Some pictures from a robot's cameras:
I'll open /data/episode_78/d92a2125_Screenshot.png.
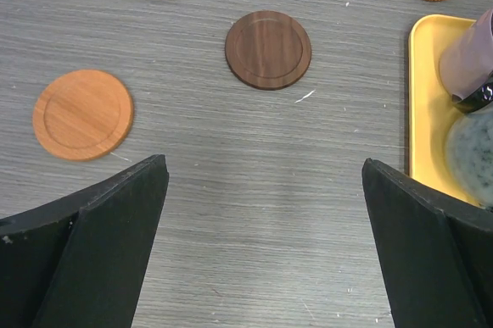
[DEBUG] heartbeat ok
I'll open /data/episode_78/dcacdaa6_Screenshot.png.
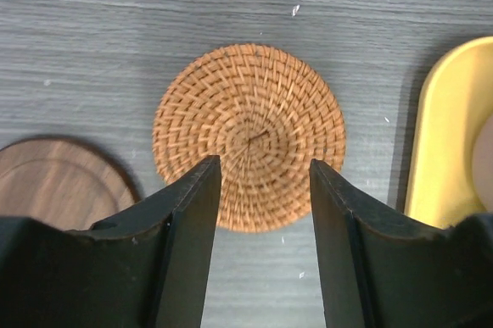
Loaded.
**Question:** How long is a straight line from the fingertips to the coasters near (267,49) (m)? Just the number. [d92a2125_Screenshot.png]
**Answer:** 0.216

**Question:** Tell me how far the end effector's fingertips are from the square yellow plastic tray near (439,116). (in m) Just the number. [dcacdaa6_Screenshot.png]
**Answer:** 0.099

